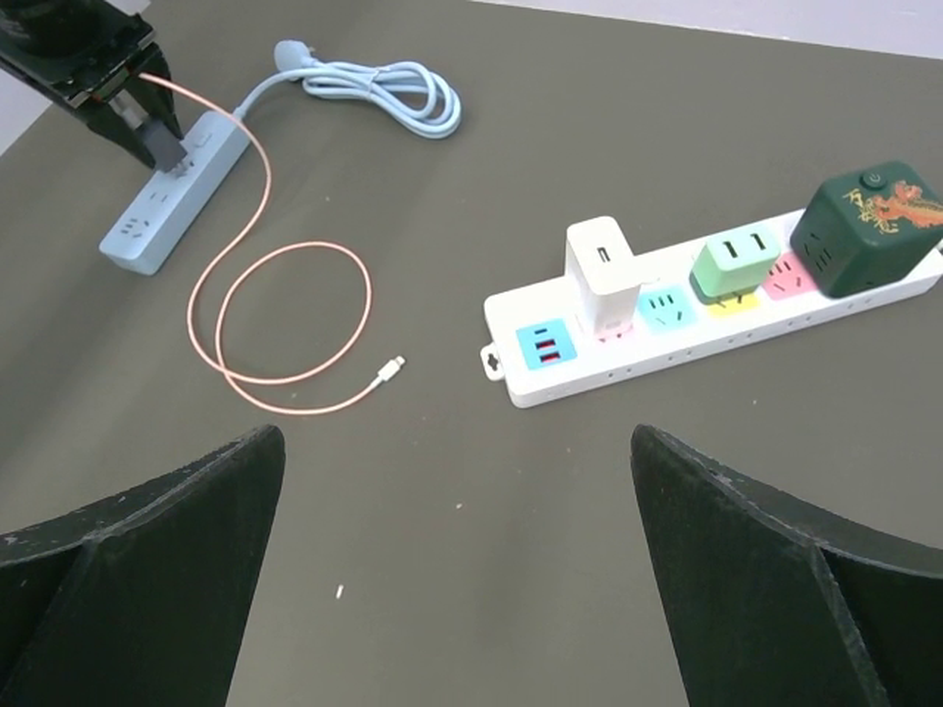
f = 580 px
If the robot grabbed the plug at column 604, row 273 when it meant to grab the white power strip at column 171, row 199, did it err to the left or right?
right
Measuring how far the plug at column 604, row 273 is from the white power strip at column 171, row 199, with the tape's end hooked on the plug at column 604, row 273, which way does the tape run across the photo: right or left?
left
